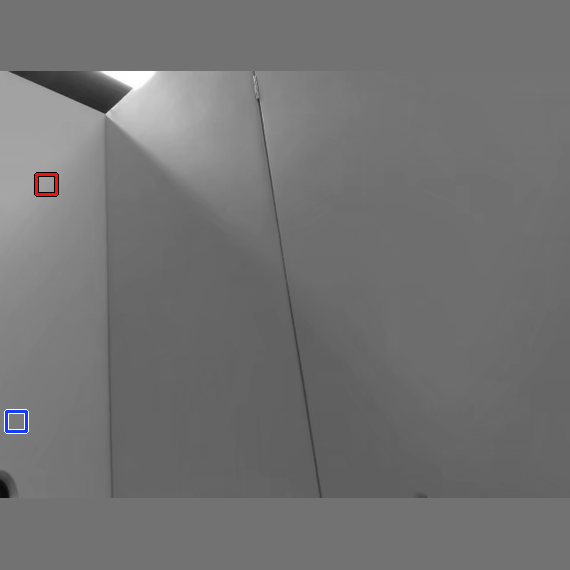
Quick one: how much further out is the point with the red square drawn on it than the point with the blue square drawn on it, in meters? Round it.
roughly 0.16 m
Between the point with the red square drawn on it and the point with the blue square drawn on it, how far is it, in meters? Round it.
roughly 0.40 m
